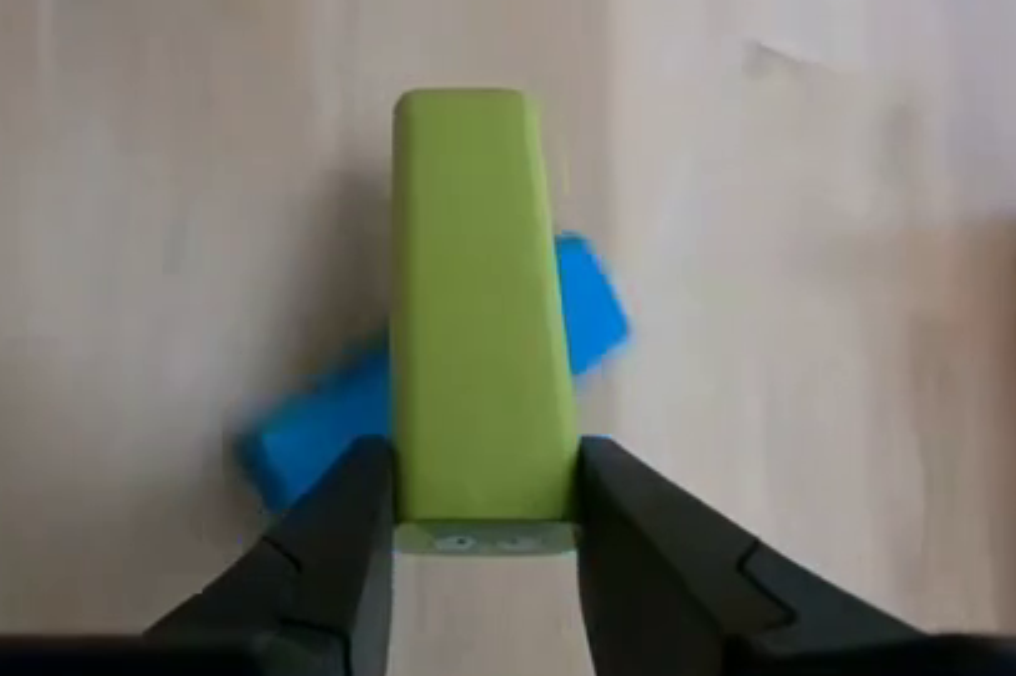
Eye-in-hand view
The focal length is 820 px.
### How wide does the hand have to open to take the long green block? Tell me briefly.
The estimated width of the long green block is 0.9 inches.

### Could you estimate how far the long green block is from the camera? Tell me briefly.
The long green block lies at roughly 4.4 inches from the camera.

